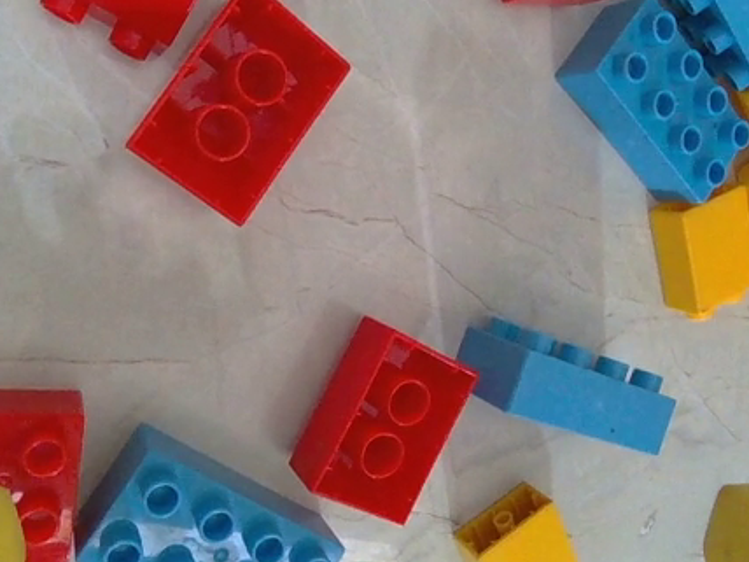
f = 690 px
Does the small yellow brick near x=520, y=557 appear to the left or to the right of the blue brick near x=207, y=531 in the frame?
a. left
b. right
Answer: b
To place the small yellow brick near x=520, y=557 at the red brick near x=384, y=419, which direction across the image would it travel, left or right?
a. left
b. right
Answer: a
Down or up in the picture: which way must the red brick near x=384, y=419 go to end up at the blue brick near x=207, y=531?
a. up
b. down
Answer: b
